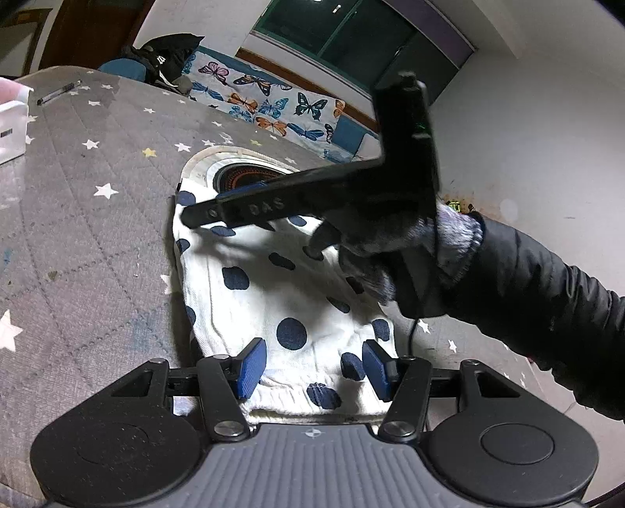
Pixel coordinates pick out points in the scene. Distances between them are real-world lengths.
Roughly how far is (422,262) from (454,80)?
341.9 cm

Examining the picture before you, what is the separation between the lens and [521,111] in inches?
72.02

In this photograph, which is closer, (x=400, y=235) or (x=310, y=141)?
(x=400, y=235)

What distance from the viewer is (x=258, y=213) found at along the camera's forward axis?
176mm

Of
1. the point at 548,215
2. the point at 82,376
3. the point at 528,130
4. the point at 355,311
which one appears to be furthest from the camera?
the point at 528,130

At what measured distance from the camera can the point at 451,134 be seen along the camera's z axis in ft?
8.17

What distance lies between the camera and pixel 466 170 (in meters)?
2.26

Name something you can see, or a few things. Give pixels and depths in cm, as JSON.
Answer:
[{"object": "grey star-printed quilted tabletop", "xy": [97, 219], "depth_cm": 17.8}]

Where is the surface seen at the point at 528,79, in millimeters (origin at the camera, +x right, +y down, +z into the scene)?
(1958, -1659, 1748)

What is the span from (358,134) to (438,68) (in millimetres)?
1588

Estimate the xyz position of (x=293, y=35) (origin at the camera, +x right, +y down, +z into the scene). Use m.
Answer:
(-0.178, -2.016, 2.117)

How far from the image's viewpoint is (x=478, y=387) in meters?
0.07

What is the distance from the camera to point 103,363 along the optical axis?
115mm

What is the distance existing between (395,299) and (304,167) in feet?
1.28

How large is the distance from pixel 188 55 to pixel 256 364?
1.96 m

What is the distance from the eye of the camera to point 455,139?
8.006 feet

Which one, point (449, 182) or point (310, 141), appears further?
point (449, 182)

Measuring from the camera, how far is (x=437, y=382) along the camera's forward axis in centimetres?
8.9
